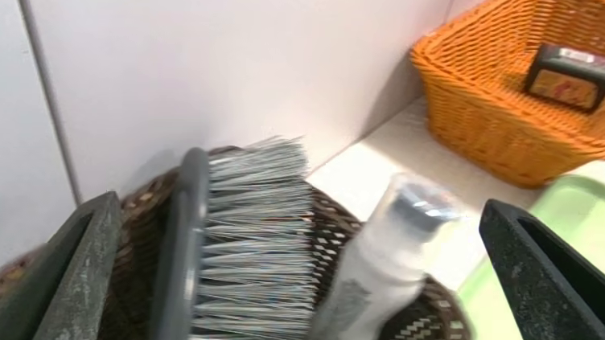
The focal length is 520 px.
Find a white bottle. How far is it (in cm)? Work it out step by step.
Pixel: (384, 258)
Edge pixels: (334, 278), (394, 314)
Size in the image = √((394 - 334)² + (314 - 278)²) = 70 px
Real size ≈ 3.5 cm
Depth = focal length · real size / size in the image = 520 · 3.5 / 70 = 26.0 cm
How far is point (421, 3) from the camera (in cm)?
44.9
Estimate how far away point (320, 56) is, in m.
0.38
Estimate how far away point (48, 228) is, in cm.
27.7
